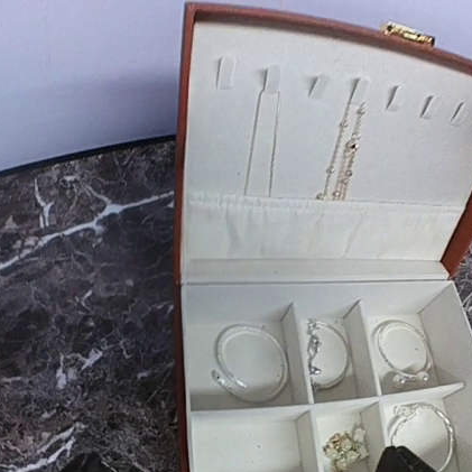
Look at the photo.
- In the picture, is the lid further left or further right than the mixed jewelry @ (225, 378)?
- Right.
- To head to the mixed jewelry, should the lid move down or up in the image?
- Down.
- Is the measured width of the mixed jewelry above 25 millimeters? (Y/N)
- Y.
